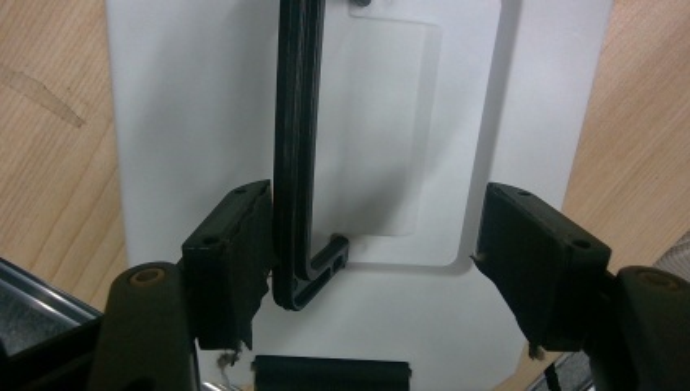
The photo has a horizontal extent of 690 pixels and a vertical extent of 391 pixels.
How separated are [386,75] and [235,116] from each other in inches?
2.37

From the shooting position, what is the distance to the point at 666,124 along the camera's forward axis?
0.520 ft

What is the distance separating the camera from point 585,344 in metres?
0.073

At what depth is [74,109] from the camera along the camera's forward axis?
151mm

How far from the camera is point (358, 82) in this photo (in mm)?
132

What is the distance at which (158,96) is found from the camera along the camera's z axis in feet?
0.437

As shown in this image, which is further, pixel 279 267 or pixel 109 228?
pixel 109 228

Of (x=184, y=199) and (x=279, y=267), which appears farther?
(x=184, y=199)

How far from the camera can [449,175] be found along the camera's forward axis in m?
0.142

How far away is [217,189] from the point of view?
0.144 m

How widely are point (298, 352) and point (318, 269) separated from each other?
7.1cm

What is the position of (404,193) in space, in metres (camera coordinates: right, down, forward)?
(0.025, -0.001, 0.143)

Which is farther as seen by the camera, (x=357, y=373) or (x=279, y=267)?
(x=357, y=373)

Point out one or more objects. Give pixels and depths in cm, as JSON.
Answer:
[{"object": "white lid", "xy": [196, 123], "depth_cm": 13.7}]

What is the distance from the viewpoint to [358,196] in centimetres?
14.2

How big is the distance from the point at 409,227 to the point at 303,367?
0.253ft

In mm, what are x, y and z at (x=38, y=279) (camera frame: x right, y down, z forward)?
(-149, 41, 171)

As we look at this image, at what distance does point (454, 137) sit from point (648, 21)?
98mm
